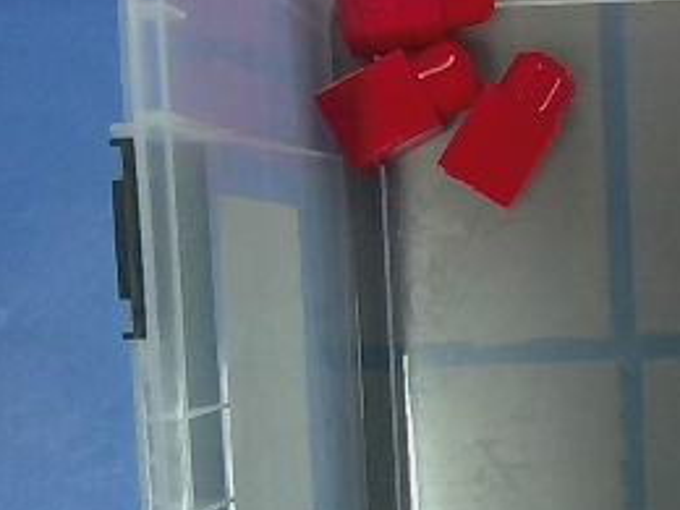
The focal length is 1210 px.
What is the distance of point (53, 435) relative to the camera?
494mm

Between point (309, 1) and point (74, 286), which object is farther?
point (74, 286)

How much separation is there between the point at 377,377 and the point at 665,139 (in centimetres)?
14.2

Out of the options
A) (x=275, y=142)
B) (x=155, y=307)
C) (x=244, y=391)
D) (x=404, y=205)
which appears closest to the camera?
(x=155, y=307)

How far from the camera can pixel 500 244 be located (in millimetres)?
462

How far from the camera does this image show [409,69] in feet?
1.430

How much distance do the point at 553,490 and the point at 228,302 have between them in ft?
0.579

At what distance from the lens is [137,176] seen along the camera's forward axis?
318mm

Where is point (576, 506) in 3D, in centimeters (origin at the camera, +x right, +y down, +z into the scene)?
(9.1, 9.7, 45.7)

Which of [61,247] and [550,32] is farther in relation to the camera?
[61,247]

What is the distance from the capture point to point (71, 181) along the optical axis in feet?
1.619

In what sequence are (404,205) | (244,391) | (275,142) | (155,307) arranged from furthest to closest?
(404,205), (275,142), (244,391), (155,307)

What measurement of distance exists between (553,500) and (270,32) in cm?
20.3

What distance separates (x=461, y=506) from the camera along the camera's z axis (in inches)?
18.30

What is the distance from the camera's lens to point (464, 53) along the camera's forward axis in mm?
440

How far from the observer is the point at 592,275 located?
45.7cm

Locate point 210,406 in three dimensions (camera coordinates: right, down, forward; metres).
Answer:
(-0.034, 0.041, 0.330)

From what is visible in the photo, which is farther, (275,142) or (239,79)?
(275,142)

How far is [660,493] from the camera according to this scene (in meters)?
0.452

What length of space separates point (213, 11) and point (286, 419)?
0.411 ft

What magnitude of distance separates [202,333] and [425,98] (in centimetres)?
14.6

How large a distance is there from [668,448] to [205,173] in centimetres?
22.0

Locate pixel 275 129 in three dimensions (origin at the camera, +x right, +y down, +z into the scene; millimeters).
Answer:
(-19, -39, 393)
